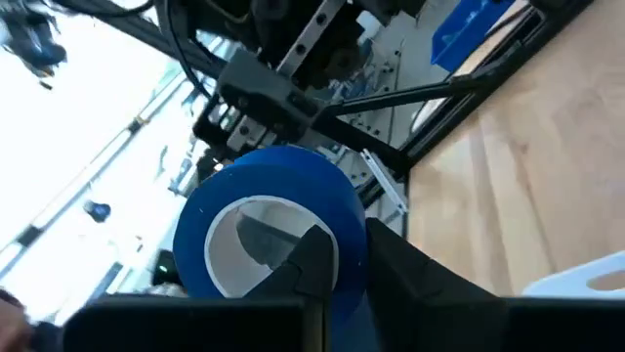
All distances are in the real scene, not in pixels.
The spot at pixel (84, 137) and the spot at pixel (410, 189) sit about 351.2 centimeters from each other.
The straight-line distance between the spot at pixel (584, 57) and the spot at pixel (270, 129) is 40.0 centimeters.
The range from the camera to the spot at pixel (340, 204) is 8.9 centimeters.
